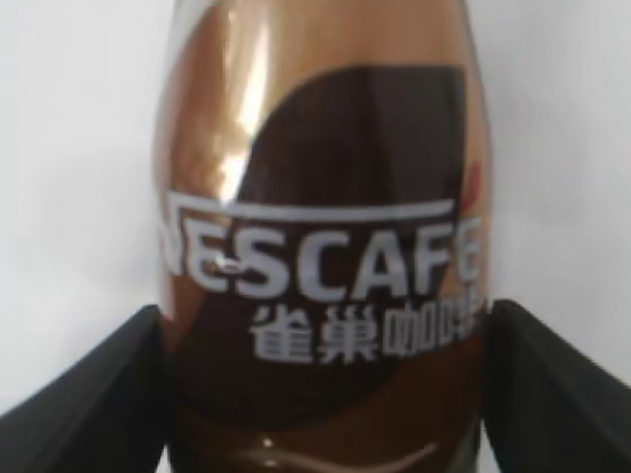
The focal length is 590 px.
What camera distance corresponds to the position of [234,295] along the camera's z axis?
0.084 m

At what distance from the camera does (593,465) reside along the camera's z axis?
0.076 meters

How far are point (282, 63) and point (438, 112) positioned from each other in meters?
0.023

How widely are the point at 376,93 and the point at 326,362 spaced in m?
0.038

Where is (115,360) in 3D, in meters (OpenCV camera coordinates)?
(-0.031, 0.019, 0.095)

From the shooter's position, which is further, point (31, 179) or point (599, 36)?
point (31, 179)

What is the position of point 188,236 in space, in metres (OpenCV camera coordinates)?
(-0.018, 0.000, 0.085)

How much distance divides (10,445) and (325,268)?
0.044 metres

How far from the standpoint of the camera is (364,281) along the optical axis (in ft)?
0.270

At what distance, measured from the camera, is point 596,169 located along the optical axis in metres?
0.129

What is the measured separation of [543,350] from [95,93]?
0.111 m

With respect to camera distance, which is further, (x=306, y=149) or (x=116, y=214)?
(x=116, y=214)

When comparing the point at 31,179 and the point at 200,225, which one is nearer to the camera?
the point at 200,225

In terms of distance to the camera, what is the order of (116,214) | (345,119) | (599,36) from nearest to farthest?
1. (345,119)
2. (599,36)
3. (116,214)

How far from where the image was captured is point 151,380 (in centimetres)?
10.5

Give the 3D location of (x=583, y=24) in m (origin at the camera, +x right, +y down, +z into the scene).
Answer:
(0.056, -0.044, 0.121)

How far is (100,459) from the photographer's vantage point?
0.281 feet

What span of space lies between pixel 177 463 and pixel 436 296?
50mm

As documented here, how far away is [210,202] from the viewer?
8.3 cm

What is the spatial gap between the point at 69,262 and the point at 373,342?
9.8 cm

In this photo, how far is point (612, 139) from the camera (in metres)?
0.127

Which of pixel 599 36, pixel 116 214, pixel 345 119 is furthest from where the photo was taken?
pixel 116 214

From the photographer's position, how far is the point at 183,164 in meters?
0.084
